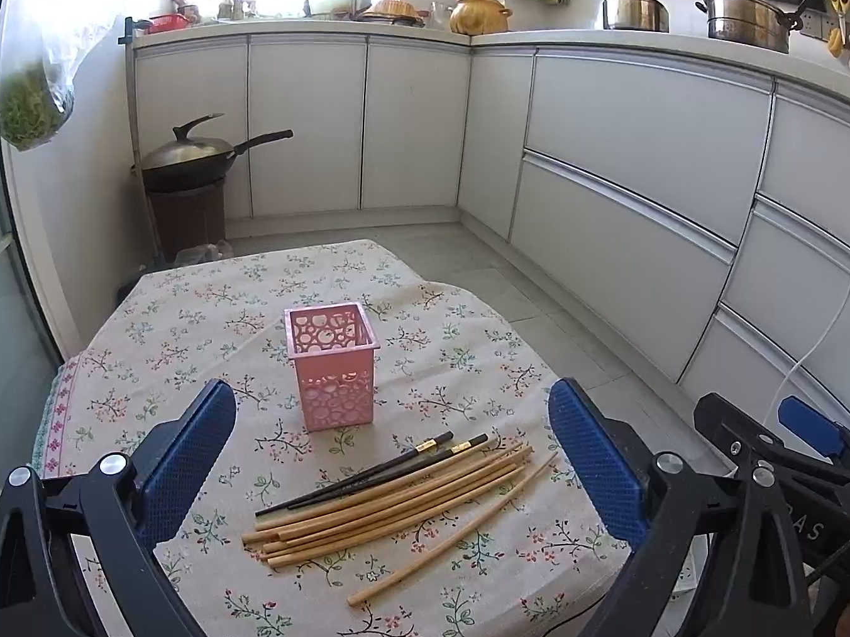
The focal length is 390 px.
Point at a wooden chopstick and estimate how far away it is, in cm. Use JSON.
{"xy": [319, 527], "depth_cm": 25.8}
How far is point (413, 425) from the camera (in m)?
0.37
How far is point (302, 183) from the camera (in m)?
1.33
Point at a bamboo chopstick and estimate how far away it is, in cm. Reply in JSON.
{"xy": [392, 527], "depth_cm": 26.5}
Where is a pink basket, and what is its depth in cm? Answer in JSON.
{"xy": [329, 357], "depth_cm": 31.5}
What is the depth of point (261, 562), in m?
0.23
